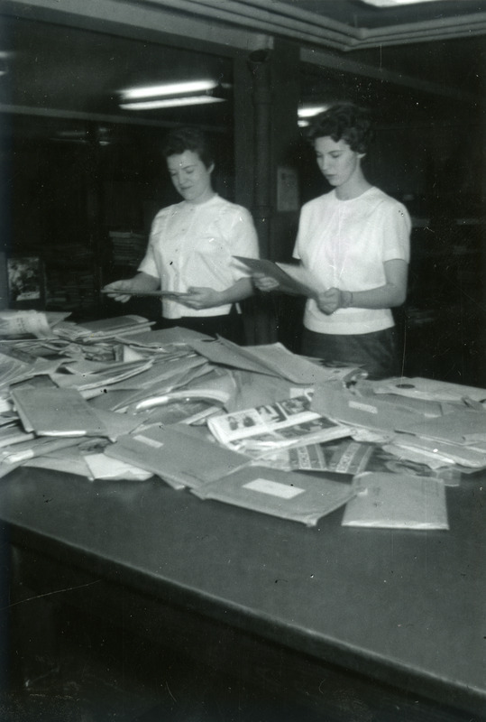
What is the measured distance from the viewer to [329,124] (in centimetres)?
238

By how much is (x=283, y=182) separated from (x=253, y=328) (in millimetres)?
1117

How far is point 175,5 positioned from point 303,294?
2.44 m

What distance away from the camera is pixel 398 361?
263 centimetres

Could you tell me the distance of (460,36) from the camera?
478 cm

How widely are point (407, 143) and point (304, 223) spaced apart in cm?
459

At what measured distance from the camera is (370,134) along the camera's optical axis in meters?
2.42

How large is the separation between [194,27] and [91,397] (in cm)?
358

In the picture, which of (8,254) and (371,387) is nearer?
(371,387)

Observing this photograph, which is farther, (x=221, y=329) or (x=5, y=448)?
(x=221, y=329)

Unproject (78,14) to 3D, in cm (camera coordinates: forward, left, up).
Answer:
(373, 91, 191)

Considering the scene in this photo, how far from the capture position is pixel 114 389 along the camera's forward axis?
1.63m

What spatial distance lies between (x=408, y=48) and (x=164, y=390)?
5.00 meters

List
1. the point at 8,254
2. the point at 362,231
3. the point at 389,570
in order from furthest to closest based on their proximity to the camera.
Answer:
1. the point at 8,254
2. the point at 362,231
3. the point at 389,570

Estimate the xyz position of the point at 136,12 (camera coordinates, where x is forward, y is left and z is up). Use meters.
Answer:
(3.99, 0.63, 2.06)

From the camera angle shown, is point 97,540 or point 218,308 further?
point 218,308

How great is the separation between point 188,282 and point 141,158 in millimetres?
2510

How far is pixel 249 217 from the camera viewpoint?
267 centimetres

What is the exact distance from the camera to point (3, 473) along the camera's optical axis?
128 centimetres

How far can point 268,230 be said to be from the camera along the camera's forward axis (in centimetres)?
493

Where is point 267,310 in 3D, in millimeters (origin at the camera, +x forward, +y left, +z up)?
(4855, -175, 366)

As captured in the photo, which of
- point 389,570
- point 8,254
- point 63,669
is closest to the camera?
point 389,570

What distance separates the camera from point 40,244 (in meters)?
4.31
